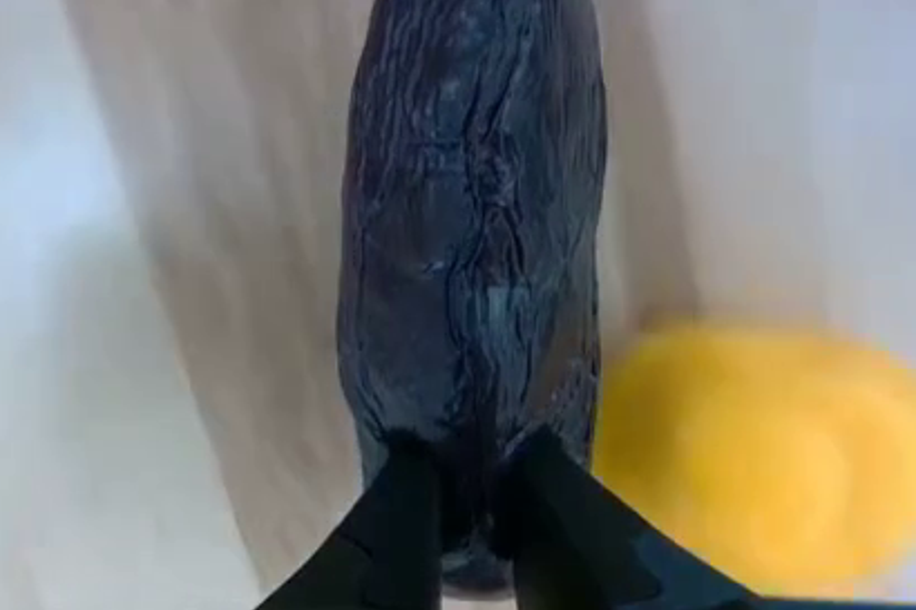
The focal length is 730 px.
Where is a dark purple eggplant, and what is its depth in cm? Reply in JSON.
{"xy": [474, 164], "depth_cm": 9.5}
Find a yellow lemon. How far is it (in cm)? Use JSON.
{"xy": [778, 443], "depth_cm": 14.6}
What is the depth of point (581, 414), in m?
0.11
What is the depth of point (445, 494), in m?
0.10
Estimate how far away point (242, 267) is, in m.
0.14
